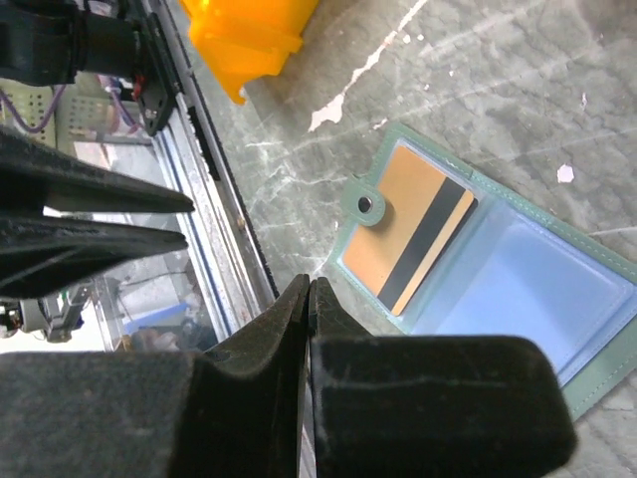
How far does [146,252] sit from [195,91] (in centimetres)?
29.5

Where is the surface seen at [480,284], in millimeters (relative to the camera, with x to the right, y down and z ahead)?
(78, 24, 196)

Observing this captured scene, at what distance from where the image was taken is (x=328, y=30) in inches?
10.08

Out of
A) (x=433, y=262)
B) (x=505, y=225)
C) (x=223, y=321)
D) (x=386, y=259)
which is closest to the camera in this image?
(x=505, y=225)

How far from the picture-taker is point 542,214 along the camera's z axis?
177 millimetres

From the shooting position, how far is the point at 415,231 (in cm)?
21.9

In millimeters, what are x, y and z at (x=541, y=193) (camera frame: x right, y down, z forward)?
(98, -19, 177)

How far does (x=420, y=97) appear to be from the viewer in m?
0.21

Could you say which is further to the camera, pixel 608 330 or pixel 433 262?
pixel 433 262

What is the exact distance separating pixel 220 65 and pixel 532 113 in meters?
0.19

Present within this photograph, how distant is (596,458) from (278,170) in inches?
10.15

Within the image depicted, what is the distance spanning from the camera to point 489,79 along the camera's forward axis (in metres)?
0.19

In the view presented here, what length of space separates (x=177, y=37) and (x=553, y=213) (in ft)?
1.33

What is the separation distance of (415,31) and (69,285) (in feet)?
0.71

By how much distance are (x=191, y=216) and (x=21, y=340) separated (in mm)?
845

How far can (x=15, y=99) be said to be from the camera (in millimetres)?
743

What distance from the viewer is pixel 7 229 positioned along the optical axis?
0.13 metres

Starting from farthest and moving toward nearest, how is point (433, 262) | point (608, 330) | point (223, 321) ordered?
1. point (223, 321)
2. point (433, 262)
3. point (608, 330)

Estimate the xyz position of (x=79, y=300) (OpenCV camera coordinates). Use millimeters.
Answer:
(-504, 131, 792)

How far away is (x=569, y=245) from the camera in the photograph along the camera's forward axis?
171 mm

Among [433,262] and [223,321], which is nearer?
[433,262]

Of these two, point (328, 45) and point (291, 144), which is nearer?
point (328, 45)

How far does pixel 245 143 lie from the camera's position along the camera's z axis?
1.107 feet
